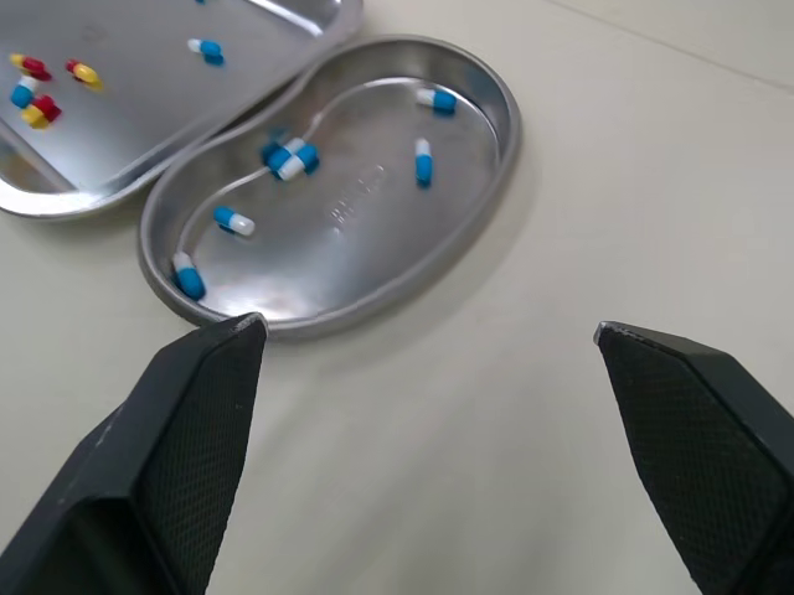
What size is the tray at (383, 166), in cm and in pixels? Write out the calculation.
Physical size: about 17.0 cm
Edges: (174, 311), (504, 83)
Apparent size = sqrt((504 - 174)^2 + (311 - 83)^2) = 401 px
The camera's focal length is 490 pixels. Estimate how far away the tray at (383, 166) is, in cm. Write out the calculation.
Distance = focal length * physical size / apparent size = 490 * 17.0 / 401 = 20.8 cm
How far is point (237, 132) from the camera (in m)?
0.214
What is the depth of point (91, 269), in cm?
20.6
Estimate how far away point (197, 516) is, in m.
0.067
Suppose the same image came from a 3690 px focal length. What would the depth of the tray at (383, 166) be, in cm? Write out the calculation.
Distance = focal length * physical size / apparent size = 3690 * 17.0 / 401 = 156.4 cm
